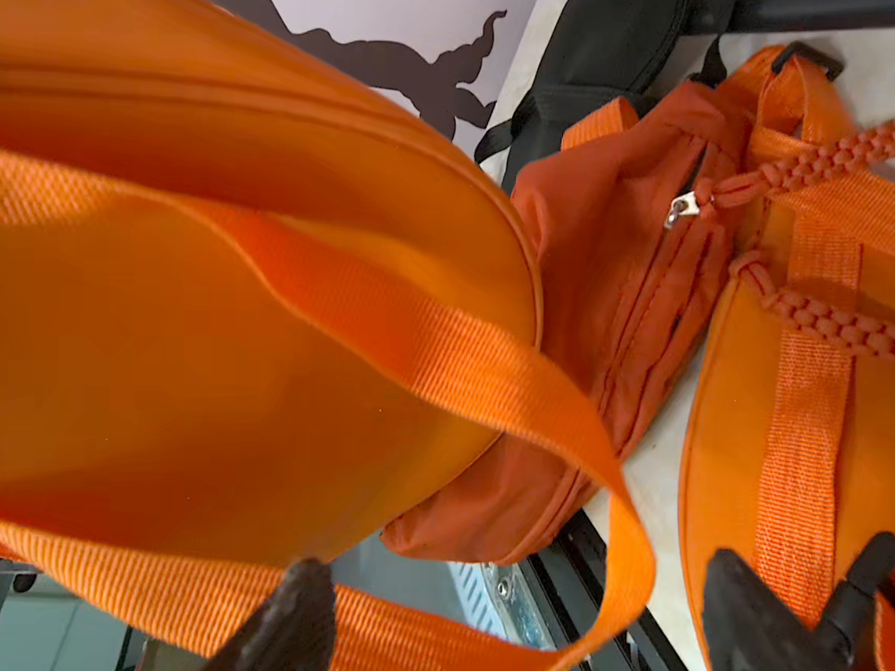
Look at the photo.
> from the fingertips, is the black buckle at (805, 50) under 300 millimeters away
yep
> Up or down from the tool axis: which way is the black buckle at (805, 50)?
up
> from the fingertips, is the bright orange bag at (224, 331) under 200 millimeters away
yep
